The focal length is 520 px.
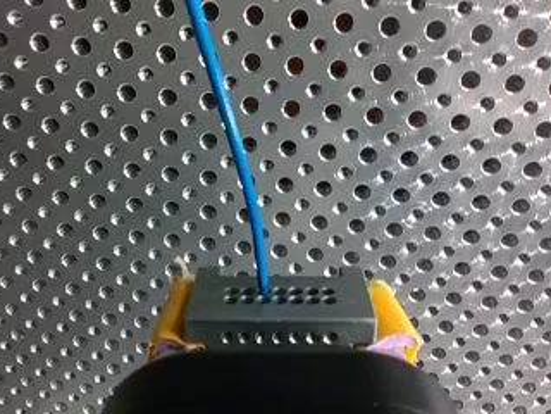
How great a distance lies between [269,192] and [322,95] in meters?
0.06

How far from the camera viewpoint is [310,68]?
24.3 cm

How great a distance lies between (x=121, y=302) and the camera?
1.021 ft

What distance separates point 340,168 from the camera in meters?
0.26

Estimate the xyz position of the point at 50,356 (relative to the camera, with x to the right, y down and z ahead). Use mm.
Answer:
(-145, 96, 333)

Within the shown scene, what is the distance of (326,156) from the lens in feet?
0.87

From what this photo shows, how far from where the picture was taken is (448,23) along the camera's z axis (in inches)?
9.09

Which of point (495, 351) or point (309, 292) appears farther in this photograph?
point (495, 351)

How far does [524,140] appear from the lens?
0.826ft

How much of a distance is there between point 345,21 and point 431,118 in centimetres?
6.1

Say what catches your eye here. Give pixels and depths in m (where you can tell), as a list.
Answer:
- dark connector block [279, 309]: 0.109 m
- blue cable [238, 156]

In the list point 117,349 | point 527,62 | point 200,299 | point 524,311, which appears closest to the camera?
point 200,299

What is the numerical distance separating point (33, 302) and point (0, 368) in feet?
0.21

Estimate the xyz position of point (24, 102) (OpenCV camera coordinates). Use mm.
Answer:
(-125, -52, 261)

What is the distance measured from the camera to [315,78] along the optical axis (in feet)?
0.80

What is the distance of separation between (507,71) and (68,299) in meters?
0.27

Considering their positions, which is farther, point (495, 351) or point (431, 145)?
point (495, 351)

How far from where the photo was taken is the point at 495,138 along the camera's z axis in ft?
0.83
